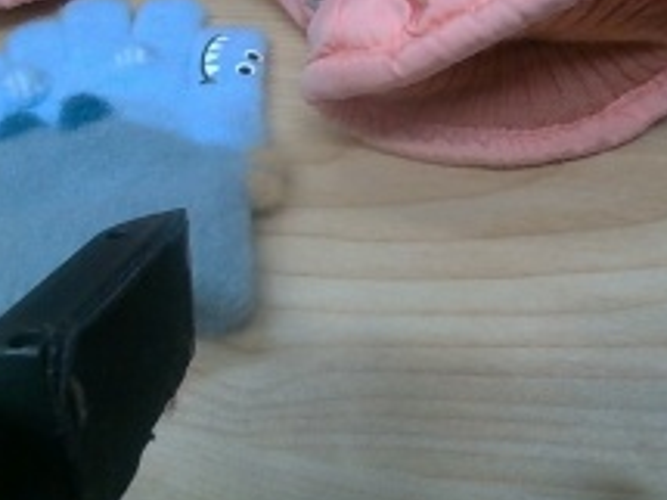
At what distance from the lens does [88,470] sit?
0.227ft

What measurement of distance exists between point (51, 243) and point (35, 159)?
0.027m

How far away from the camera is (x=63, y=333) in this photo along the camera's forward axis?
0.216 ft

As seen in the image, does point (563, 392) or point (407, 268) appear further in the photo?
point (407, 268)

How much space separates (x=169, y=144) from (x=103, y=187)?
0.017 m

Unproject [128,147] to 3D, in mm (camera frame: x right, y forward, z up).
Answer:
(-46, 156, 23)

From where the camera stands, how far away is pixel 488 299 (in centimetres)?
13.8

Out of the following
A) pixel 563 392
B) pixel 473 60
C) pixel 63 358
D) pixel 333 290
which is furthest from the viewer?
pixel 473 60

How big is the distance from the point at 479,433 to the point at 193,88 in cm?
11.4

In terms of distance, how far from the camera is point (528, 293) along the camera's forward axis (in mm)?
137

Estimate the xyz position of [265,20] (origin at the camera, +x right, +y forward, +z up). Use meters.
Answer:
(-0.021, 0.212, 0.073)

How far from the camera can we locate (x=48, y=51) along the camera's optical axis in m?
0.200

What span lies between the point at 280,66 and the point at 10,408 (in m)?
0.148

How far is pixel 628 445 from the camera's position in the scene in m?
0.115

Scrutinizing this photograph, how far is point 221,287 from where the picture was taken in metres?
0.133

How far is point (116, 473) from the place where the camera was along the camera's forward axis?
2.95 inches

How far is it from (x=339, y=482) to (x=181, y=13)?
5.97 inches

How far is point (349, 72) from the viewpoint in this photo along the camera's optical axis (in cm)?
14.6

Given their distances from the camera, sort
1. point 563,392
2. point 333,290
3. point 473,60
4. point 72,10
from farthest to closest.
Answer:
point 72,10 > point 473,60 > point 333,290 > point 563,392

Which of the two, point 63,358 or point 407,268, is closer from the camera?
point 63,358

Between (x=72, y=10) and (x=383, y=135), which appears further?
(x=72, y=10)

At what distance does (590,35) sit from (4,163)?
0.140 metres

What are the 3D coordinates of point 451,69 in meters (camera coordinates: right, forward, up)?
(0.029, 0.162, 0.044)
